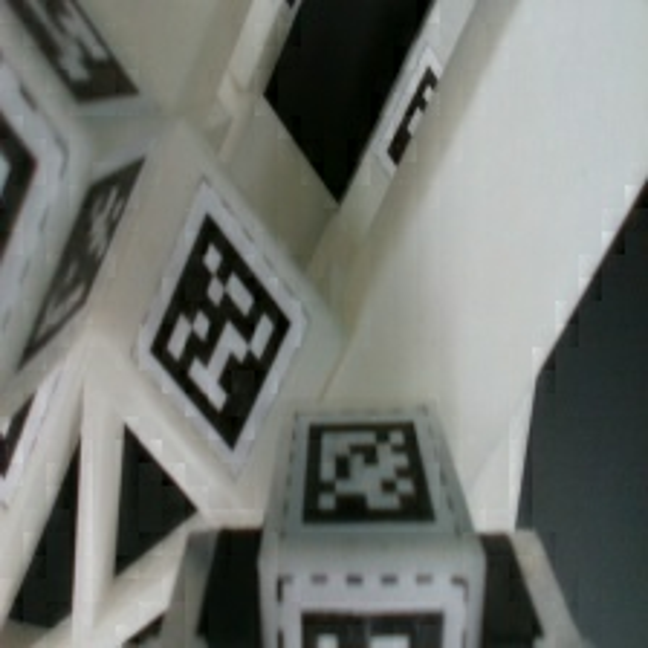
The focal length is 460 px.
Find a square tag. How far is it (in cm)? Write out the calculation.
Location: (221, 337)
Edge pixels: (157, 302), (291, 355)
Size in pixels = √((291 - 157)² + (355 - 302)²) = 144 px
Real size ≈ 2.7 cm
Distance from the camera = focal length · real size / size in pixels = 460 · 2.7 / 144 = 8.6 cm
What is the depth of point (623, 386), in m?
0.200
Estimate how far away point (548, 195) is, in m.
0.085
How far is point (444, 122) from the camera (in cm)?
8.5
